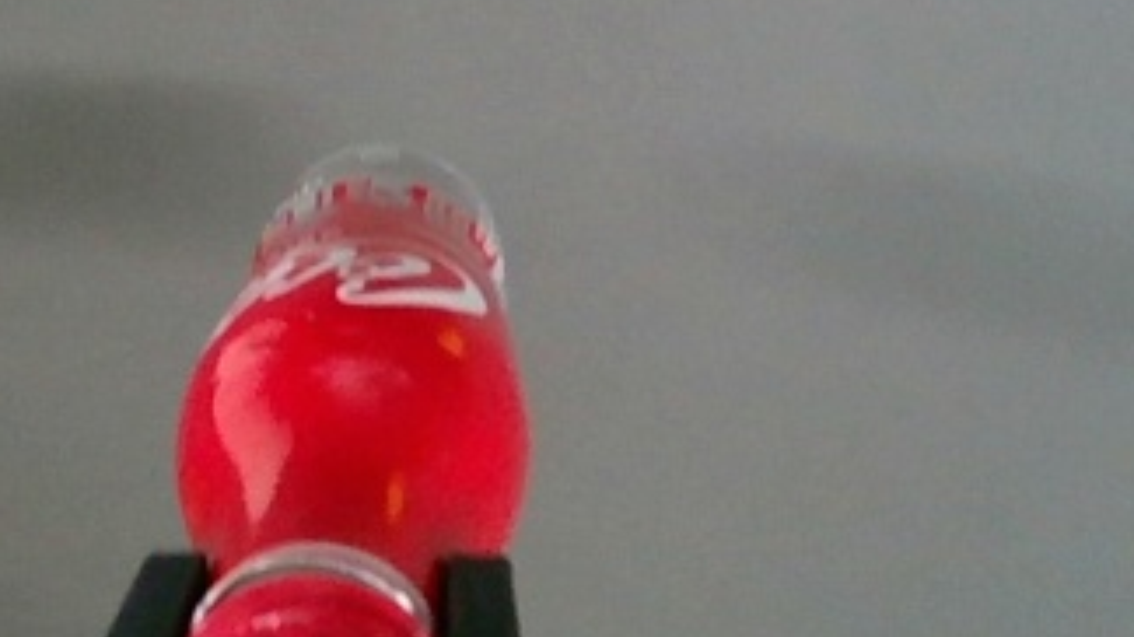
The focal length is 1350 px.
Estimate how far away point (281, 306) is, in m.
0.186
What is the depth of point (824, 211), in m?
0.528
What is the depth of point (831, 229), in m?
0.530
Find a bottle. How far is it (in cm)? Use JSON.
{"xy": [355, 421], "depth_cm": 16.4}
